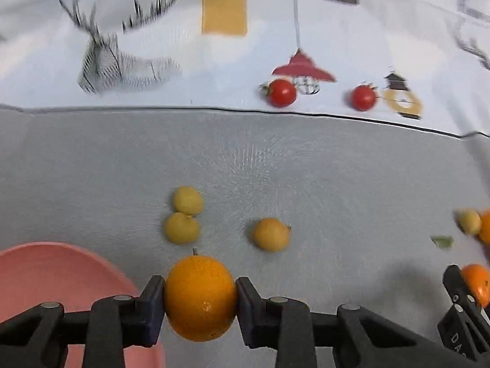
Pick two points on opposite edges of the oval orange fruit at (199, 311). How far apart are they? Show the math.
Physical span: about 3.8 cm
Edges: (197, 342), (203, 255)
Span in pixels = sqrt((203 - 197)^2 + (342 - 255)^2) = 87 px
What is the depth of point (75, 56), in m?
0.380
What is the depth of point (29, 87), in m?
0.363
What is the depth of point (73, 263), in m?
0.253
